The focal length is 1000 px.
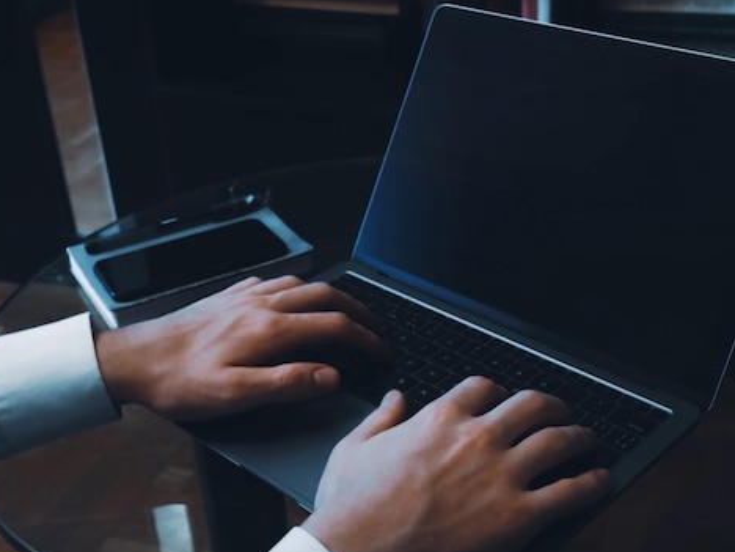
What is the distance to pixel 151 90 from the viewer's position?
5.56ft

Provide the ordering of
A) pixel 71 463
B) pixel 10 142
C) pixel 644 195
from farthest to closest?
pixel 10 142 > pixel 71 463 > pixel 644 195

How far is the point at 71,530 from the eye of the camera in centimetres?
78

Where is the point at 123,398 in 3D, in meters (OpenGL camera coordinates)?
(-0.18, -0.09, -0.74)

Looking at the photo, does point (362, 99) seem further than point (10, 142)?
No

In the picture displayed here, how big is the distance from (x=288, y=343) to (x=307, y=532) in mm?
172

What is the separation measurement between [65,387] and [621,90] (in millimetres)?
471

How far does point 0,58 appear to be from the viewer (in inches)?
70.1

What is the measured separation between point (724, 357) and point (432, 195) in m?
0.28

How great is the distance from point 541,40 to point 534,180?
11 cm

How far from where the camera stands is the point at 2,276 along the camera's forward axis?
6.61 ft

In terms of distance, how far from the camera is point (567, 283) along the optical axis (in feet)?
2.46

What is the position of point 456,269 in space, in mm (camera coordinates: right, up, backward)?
(73, 5, -813)

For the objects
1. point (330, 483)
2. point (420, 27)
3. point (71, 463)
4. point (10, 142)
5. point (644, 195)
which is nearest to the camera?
point (330, 483)

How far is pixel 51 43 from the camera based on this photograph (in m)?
2.77

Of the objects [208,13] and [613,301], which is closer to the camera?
[613,301]

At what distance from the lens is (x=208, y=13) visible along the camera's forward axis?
1.63 metres

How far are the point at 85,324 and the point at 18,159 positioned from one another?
1.23m

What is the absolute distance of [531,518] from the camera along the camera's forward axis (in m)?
0.56

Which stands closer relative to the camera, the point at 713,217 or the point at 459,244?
the point at 713,217

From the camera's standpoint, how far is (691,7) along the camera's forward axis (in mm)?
1320

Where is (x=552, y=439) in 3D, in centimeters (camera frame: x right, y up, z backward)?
(11, -10, -59)

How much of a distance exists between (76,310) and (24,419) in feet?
0.69
